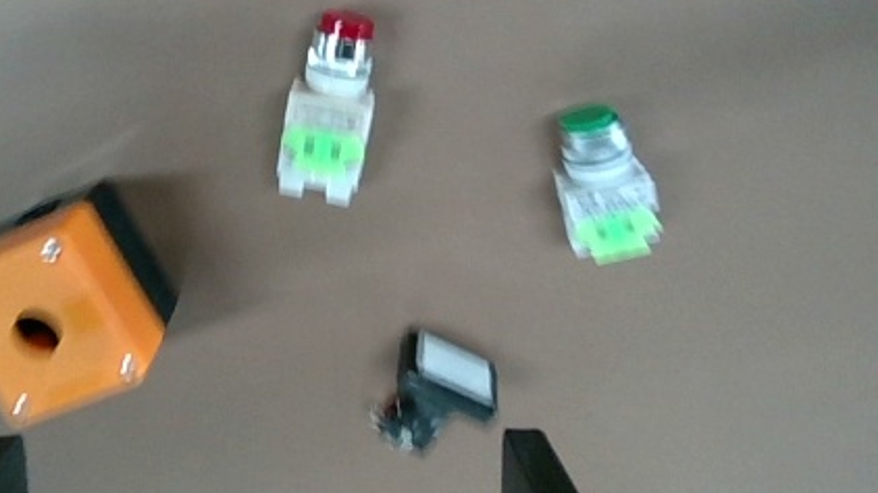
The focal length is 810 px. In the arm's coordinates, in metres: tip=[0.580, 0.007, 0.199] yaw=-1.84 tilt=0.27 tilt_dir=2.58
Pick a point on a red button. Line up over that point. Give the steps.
Red button: at (329, 107)
Going straight down, the gripper lands at: (332, 133)
Error right in the image ≈ 0.000 m
Error up in the image ≈ 0.012 m
Image right, in the arm's axes = (cos(yaw), sin(yaw)) = (cos(-1.84), sin(-1.84)) = (-0.266, -0.964)
Image up, in the arm's axes = (-sin(yaw), cos(yaw)) = (0.964, -0.266)
Move = error right × image right + error up × image up = 0.000 × (-0.266, -0.964) + 0.012 × (0.964, -0.266) = (0.012, -0.003) m
New position = tip + move = (0.580, 0.007) + (0.012, -0.003) = (0.592, 0.004) m
Distance to move = √(0.012² + (-0.003)²) = 0.012 m
Already lined up (within 0.02 m)? 0.012 < 0.02, so yes
